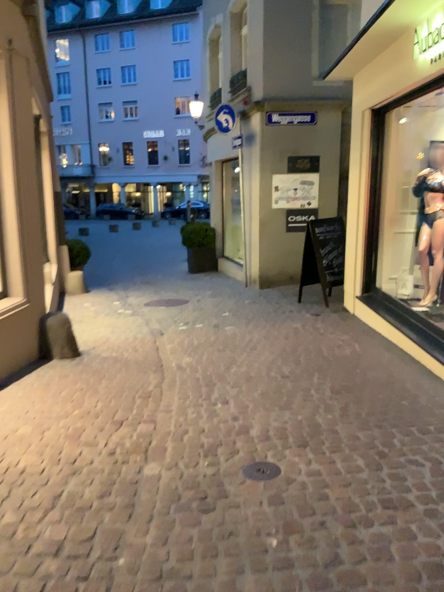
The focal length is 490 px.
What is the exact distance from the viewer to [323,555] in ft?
6.42

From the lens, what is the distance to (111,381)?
4145mm

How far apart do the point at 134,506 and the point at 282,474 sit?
78 centimetres

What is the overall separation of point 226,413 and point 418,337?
7.41 ft

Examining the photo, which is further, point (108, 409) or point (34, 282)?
point (34, 282)

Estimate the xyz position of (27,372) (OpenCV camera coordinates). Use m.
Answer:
(-1.73, 0.74, 4.42)

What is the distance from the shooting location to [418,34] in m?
3.95

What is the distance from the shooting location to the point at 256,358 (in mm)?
4637

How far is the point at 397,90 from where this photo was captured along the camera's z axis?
4.55 metres

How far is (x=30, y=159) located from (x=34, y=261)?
3.07 feet

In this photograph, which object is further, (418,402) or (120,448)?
(418,402)

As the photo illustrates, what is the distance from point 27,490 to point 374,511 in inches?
65.9

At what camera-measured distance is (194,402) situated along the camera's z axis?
367 centimetres

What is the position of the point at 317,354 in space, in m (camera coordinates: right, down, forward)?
(0.91, 0.61, 4.71)

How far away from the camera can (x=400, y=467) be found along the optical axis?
2604 millimetres

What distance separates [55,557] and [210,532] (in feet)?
2.08

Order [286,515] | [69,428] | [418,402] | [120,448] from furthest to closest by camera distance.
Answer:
1. [418,402]
2. [69,428]
3. [120,448]
4. [286,515]

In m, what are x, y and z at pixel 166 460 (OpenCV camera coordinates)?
(-0.31, 0.97, 2.81)

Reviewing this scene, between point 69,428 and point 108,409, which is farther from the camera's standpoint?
point 108,409

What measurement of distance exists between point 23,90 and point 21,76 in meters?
0.12

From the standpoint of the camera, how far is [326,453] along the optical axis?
2797 mm

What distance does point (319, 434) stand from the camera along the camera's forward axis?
3.04 meters

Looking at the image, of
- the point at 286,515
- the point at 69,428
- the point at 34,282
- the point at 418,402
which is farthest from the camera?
the point at 34,282
